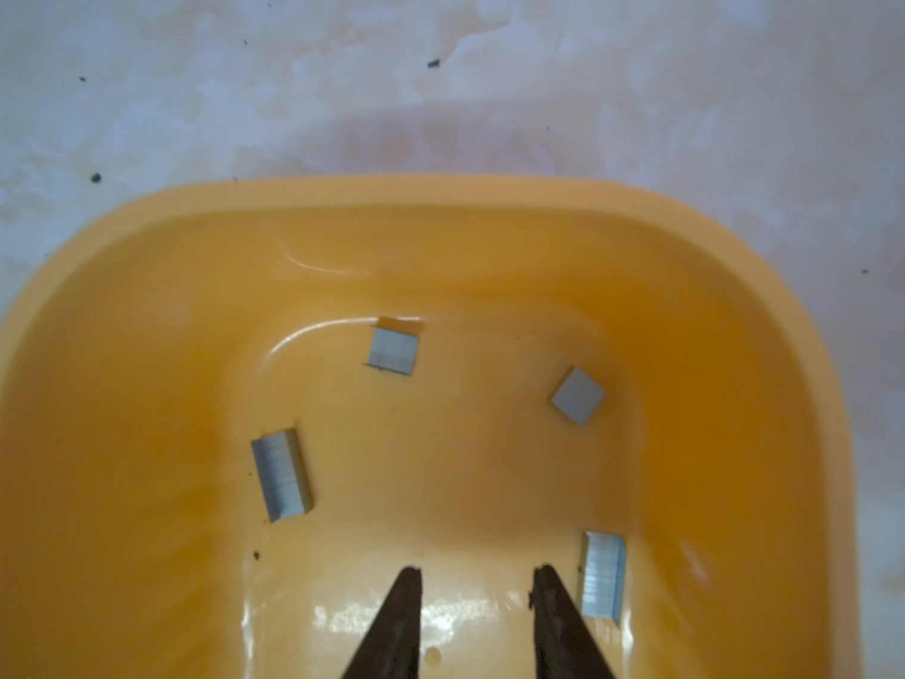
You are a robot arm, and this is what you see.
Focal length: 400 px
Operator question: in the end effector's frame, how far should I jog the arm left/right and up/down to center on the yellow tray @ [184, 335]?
0.08m left / 0.04m up

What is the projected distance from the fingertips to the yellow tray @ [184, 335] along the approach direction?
0.04m

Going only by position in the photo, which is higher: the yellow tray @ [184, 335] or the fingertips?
the yellow tray @ [184, 335]

